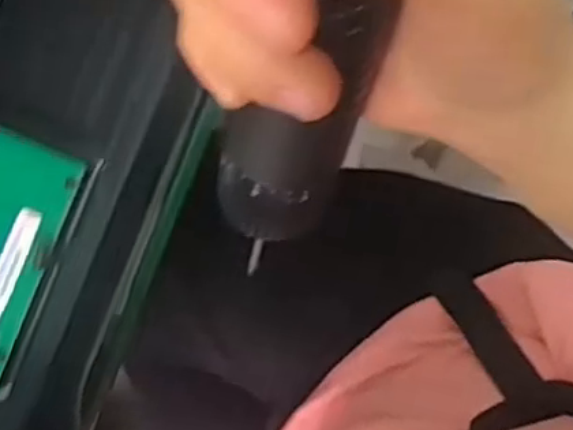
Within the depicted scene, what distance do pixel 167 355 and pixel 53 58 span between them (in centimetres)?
27.8

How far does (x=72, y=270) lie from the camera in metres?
0.365

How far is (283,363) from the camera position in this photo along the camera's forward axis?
640 millimetres

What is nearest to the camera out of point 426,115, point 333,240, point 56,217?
point 426,115

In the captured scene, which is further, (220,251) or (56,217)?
(220,251)

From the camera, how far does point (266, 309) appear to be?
62.2cm

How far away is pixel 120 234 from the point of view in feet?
1.181

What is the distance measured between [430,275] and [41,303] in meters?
0.395

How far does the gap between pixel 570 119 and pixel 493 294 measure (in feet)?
0.924

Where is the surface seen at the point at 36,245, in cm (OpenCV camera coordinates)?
(-10.8, 1.2, 35.9)

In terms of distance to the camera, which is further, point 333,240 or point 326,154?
point 333,240

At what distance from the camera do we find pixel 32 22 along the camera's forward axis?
14.96 inches

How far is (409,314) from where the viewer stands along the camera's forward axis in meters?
0.482

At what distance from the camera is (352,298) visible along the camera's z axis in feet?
2.176

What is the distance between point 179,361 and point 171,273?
0.072 meters

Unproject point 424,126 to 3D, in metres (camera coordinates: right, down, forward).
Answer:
(0.036, -0.023, 0.207)

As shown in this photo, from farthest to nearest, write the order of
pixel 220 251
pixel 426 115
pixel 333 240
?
1. pixel 333 240
2. pixel 220 251
3. pixel 426 115

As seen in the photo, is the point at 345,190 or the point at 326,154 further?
the point at 345,190

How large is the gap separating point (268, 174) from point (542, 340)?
0.948ft

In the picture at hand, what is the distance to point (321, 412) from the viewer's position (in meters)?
0.495

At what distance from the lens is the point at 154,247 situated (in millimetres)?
368

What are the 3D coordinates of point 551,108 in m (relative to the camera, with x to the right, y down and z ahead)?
(0.068, -0.027, 0.203)

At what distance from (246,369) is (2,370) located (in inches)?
10.84
